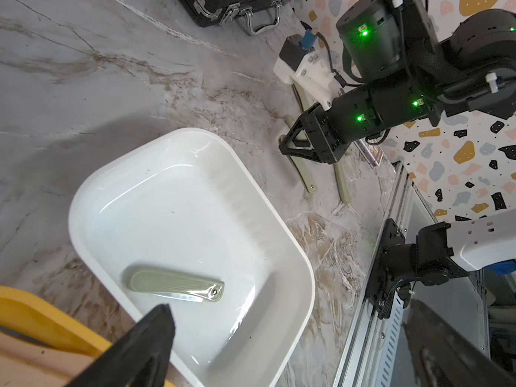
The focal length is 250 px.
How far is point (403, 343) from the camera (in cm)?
49.0
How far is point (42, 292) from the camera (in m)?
0.205
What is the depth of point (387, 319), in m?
0.477
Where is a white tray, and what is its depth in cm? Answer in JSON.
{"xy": [173, 207], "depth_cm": 28.7}
